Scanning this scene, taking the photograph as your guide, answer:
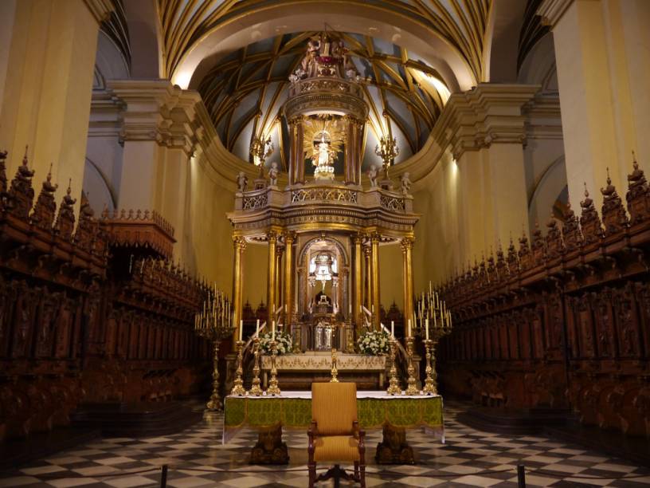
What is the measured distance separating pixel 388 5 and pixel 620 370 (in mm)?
11557

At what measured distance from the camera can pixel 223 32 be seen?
1478cm

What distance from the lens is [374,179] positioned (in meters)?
14.3

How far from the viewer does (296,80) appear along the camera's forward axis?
14.7 meters

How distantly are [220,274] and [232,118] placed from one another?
551 cm

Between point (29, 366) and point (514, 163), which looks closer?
point (29, 366)

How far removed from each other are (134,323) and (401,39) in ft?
34.1

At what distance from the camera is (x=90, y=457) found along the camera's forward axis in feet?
19.5

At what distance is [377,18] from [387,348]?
29.3ft

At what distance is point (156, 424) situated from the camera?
7.77m

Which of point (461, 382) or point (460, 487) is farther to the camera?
point (461, 382)

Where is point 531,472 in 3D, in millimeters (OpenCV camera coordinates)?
(1644, 1815, 4547)

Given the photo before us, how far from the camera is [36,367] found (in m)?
6.91

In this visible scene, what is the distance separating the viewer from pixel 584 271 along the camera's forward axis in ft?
25.4

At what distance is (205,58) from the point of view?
15109 mm

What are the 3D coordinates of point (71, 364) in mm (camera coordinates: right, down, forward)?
(-3531, 1668, 7957)

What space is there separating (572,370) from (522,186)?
21.2 feet

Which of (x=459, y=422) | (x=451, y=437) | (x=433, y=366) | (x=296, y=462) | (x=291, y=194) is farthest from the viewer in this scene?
(x=291, y=194)

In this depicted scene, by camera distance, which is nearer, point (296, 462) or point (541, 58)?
point (296, 462)

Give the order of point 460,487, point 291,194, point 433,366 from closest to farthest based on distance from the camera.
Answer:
point 460,487 → point 433,366 → point 291,194

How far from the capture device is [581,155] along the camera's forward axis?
8586 millimetres

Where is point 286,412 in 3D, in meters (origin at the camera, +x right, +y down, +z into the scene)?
(-0.38, 1.66, 5.63)

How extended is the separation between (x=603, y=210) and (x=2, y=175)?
690 cm
